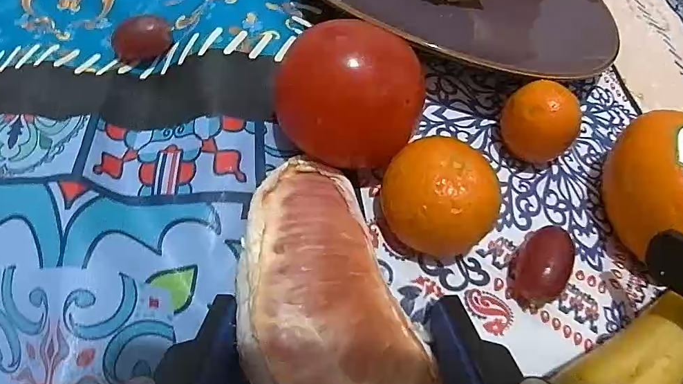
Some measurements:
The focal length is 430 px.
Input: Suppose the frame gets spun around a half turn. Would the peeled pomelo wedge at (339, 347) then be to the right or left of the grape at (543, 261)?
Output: right
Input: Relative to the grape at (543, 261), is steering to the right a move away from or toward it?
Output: toward
